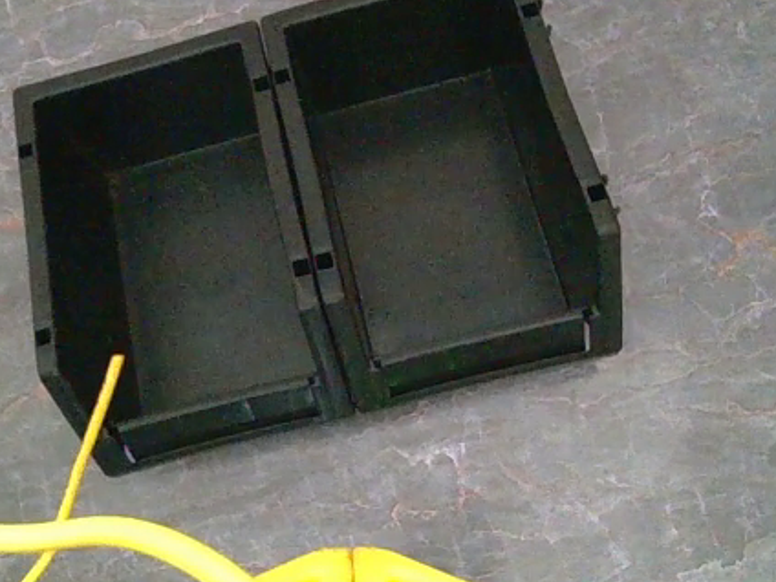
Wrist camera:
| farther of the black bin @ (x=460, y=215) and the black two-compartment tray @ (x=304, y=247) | black bin |
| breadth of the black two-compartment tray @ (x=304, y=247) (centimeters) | 23.9 |
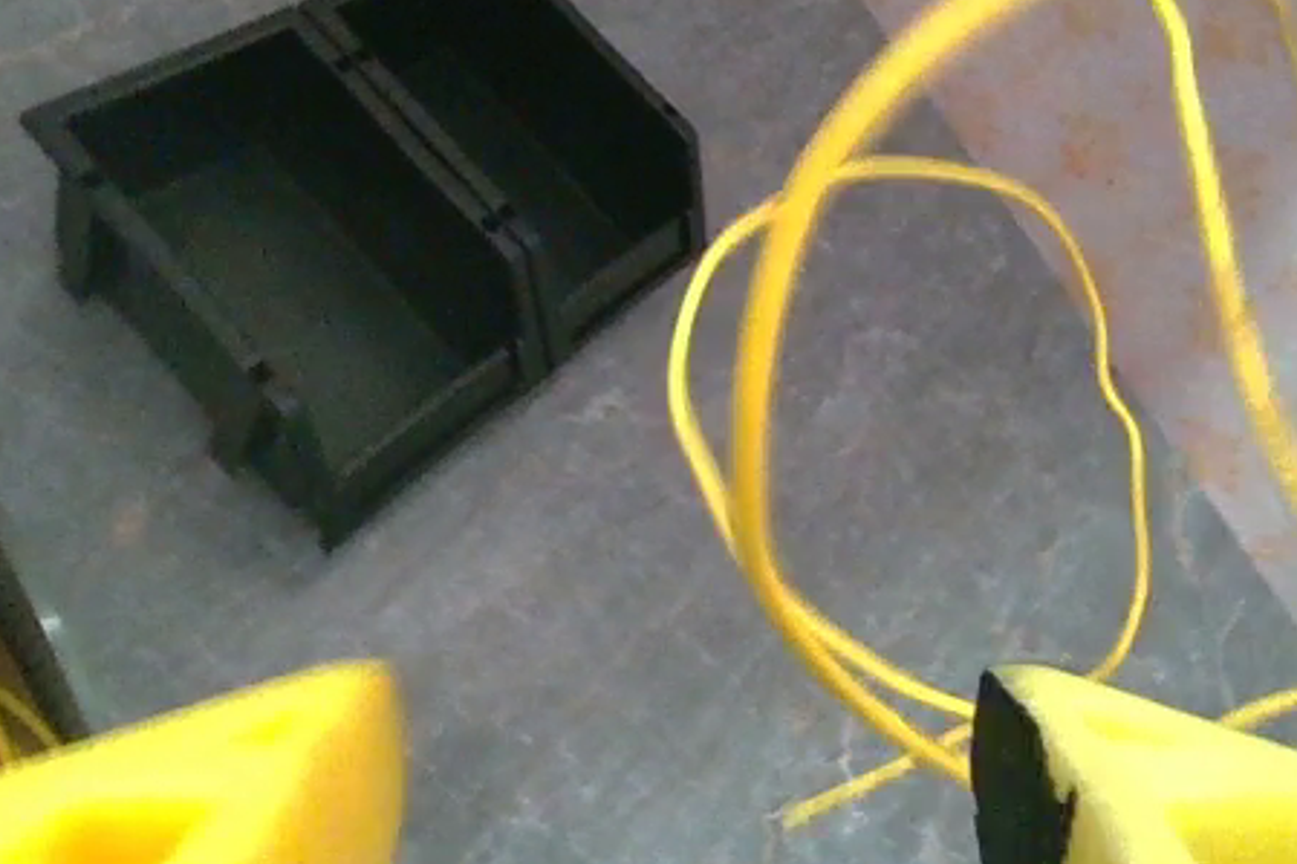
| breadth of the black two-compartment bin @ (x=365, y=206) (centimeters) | 23.9 |
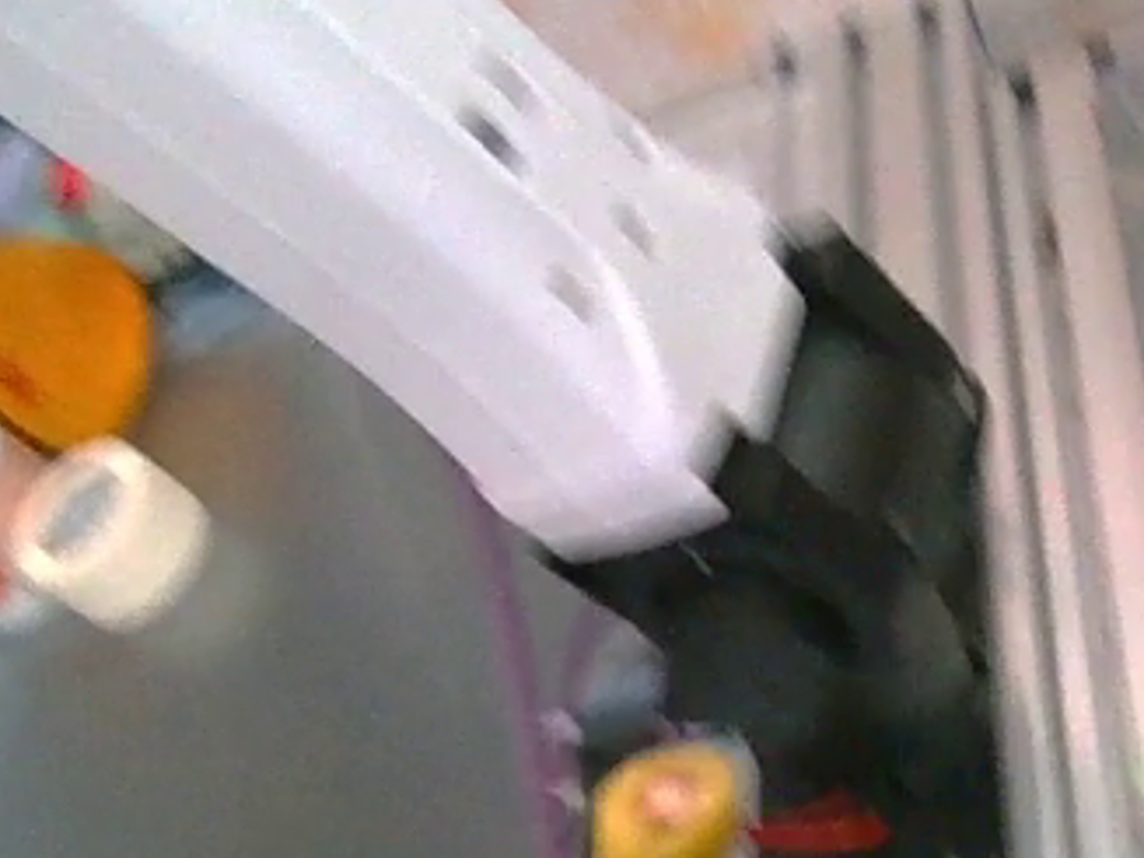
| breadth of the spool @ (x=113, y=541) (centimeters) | 7.6 |
